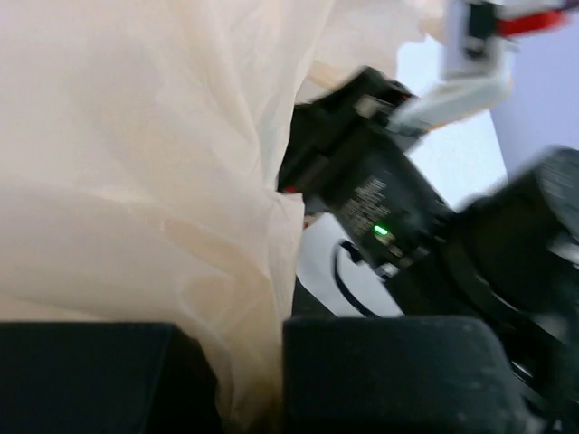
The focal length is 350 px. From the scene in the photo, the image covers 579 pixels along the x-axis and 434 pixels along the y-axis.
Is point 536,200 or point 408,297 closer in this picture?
point 536,200

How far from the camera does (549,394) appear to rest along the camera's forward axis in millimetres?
156

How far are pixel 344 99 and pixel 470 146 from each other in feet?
1.627

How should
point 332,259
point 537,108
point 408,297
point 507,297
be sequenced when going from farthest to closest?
point 537,108, point 332,259, point 408,297, point 507,297

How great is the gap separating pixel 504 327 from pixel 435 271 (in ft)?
0.125

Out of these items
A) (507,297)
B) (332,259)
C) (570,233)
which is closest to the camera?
(570,233)

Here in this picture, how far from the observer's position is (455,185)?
526 millimetres

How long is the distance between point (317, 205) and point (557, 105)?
641mm

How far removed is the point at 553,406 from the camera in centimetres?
15.6

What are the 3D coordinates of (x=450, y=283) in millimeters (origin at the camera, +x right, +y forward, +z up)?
(79, 168, -29)

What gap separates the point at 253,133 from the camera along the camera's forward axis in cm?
23.4

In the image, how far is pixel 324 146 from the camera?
0.196 meters

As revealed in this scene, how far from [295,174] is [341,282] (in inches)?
6.25

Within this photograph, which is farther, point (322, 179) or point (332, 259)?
point (332, 259)

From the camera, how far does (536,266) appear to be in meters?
0.138

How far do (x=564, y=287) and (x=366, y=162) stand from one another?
10.1 centimetres

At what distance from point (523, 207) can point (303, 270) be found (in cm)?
19.8

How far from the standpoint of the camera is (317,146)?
198mm

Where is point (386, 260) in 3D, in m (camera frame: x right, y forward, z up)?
(0.054, 0.188, -0.020)

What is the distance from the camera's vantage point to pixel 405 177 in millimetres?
186

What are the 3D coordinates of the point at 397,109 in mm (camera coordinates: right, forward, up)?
(59, 185, 59)

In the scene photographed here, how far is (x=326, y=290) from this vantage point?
323 mm

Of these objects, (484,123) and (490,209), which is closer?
(490,209)
